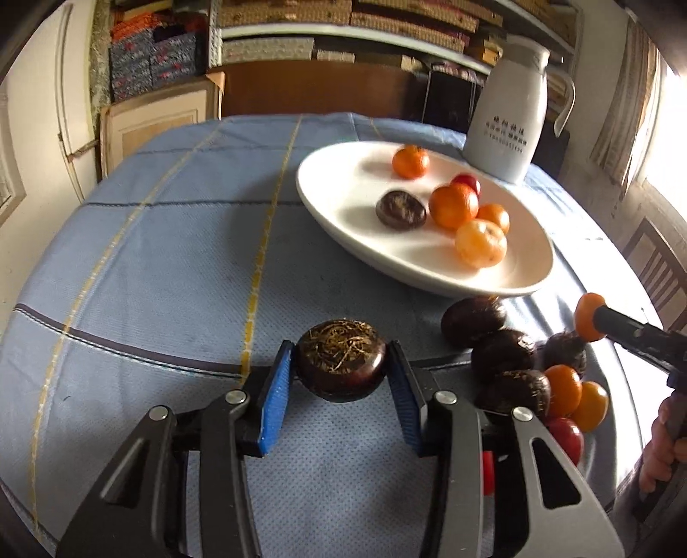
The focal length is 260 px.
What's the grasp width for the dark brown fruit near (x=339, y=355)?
3.6cm
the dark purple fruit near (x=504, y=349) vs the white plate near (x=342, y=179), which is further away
the white plate
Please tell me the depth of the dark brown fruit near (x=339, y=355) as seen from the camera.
10.4cm
